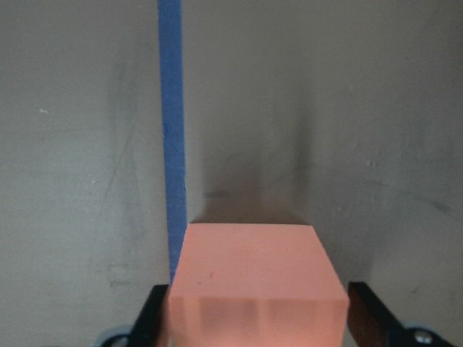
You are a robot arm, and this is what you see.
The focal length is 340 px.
Q1. State the up/down offset of the orange block from the gripper's pointing line in the gripper frame. (in m) Reply in plain English.
A1. You need 0.024 m up.

Q2. From this vantage point, how far off is the orange block, in m? Reply in plain English.
A2. Around 0.117 m.

Q3. Is the orange block left or right of the gripper, and by how much, in m? Reply in plain English.
A3. For the orange block: 0.004 m to the left.

